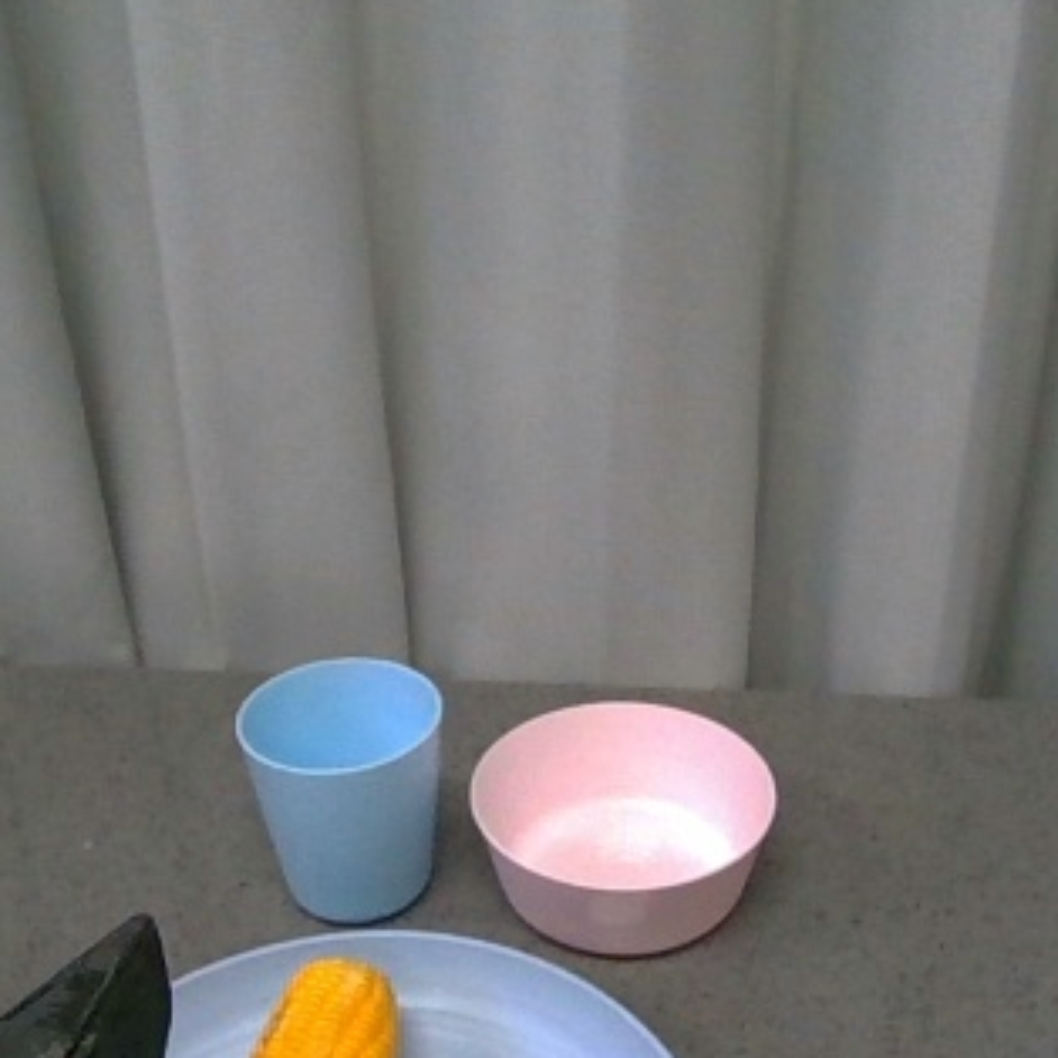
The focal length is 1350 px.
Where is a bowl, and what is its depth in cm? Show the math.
Position in the image: (621, 810)
Opposite edges: (483, 828), (766, 828)
Size in pixels = 766 - 483 = 283 px
Physical size: about 11.4 cm
Depth = focal length * physical size / size in pixels = 1350 * 11.4 / 283 = 54.4 cm
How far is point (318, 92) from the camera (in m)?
0.538
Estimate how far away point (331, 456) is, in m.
0.621
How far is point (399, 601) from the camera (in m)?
0.679
